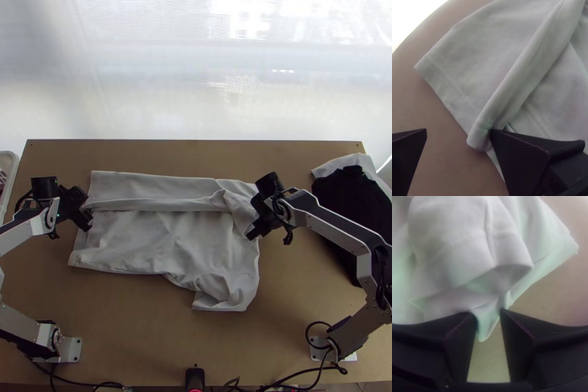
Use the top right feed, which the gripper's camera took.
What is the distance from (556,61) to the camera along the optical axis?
124mm

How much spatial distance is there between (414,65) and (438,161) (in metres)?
0.143

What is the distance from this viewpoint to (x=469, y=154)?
4.35 inches

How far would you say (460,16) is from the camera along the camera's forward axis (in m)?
0.177

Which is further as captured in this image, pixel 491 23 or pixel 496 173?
pixel 491 23

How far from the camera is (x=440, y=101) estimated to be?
13.3 centimetres

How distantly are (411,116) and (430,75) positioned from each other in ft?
0.191

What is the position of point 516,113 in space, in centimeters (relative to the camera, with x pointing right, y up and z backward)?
(2.5, -1.4, -11.4)

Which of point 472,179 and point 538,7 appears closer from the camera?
point 472,179

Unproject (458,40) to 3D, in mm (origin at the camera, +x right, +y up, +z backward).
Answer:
(-38, 77, -149)

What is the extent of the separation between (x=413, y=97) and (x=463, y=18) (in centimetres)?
14.8

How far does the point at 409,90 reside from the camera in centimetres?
14.7

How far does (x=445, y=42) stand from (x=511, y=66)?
0.302ft

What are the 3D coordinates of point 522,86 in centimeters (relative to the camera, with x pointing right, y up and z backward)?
(3.1, 1.1, -11.5)

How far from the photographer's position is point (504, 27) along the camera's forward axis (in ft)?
0.487

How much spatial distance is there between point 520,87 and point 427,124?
107 mm

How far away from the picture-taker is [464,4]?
18.9 centimetres

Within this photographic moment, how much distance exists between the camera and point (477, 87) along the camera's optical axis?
12.6 centimetres

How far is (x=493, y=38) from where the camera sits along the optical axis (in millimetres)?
146

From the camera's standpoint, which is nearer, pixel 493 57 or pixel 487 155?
pixel 487 155

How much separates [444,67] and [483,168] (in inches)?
4.78
